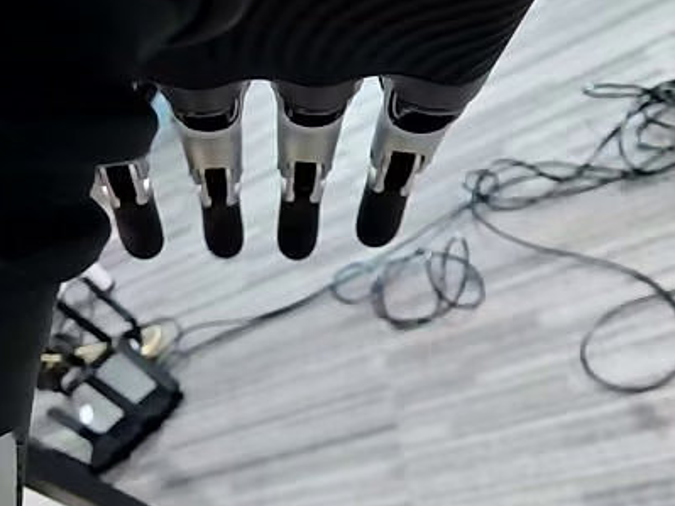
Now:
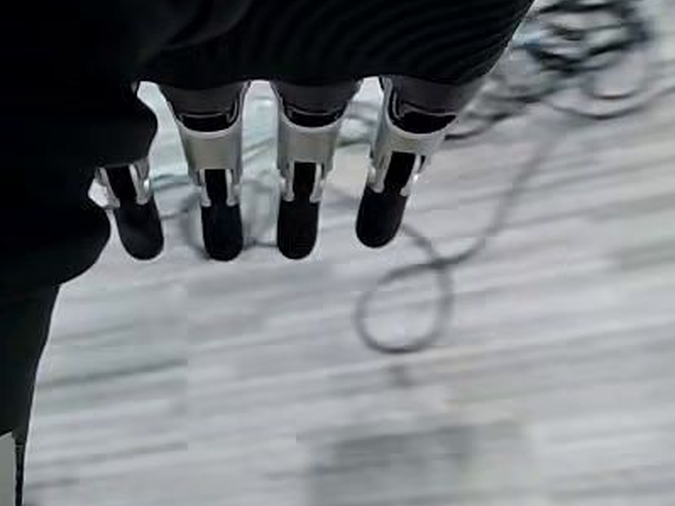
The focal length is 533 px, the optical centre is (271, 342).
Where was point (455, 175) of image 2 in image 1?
[667, 206]
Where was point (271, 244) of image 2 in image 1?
[469, 305]
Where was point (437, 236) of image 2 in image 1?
[657, 268]
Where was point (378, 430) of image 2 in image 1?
[631, 476]
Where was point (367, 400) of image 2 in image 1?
[611, 445]
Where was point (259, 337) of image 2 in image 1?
[471, 394]
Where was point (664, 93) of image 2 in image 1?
out of view
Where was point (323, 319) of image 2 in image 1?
[539, 368]
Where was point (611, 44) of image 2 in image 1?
out of view
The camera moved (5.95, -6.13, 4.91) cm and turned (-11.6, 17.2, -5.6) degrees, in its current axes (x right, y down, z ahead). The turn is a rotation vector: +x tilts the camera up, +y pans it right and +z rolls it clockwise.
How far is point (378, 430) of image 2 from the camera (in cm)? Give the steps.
Same point in image 1: (631, 476)
Lens distortion: small
Without the rotation = (631, 476) rotated by (11.6, -17.2, 5.6) degrees = (418, 377)
Disparity in y = 377 - 430 = -53 px
Pixels from centre = 377 - 342 = 35 px
Depth = (focal length * move down - pixels from centre * move ahead) / disparity = (533 * (-6.13) - 35 * 4.91) / (-53) = (-3267.29 - 171.85) / (-53) = -3439.14 / (-53) = 64.9 cm
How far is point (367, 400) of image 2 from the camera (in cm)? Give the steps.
Same point in image 1: (611, 445)
Lens distortion: small
Without the rotation = (611, 445) rotated by (11.6, -17.2, 5.6) degrees = (408, 350)
Disparity in y = 350 - 400 = -50 px
Pixels from centre = 350 - 342 = 8 px
Depth = (focal length * move down - pixels from centre * move ahead) / disparity = (533 * (-6.13) - 8 * 4.91) / (-50) = (-3267.29 - 39.28) / (-50) = -3306.57 / (-50) = 66.1 cm
